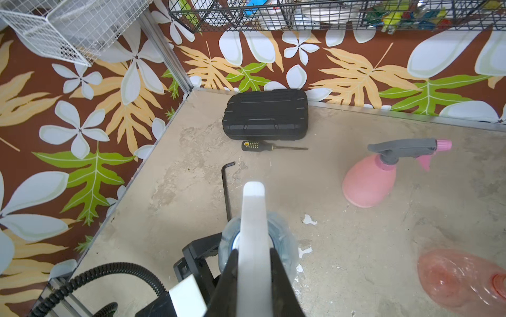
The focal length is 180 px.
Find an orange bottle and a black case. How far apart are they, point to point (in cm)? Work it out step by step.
Orange bottle: pixel (461, 284), depth ~ 30.9 cm
Black case: pixel (262, 115), depth ~ 50.4 cm
Difference in the image plane ~ 46.3 cm
Depth difference = 50.4 - 30.9 = 19.5 cm
Straight-line distance = sqrt(difference in the image plane**2 + depth difference**2) = sqrt(46.3**2 + 19.5**2) = 50.2 cm
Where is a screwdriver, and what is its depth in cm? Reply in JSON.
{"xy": [250, 145], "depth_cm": 52.0}
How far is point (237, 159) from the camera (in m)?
0.54
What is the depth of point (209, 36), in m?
0.55
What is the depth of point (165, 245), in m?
0.47
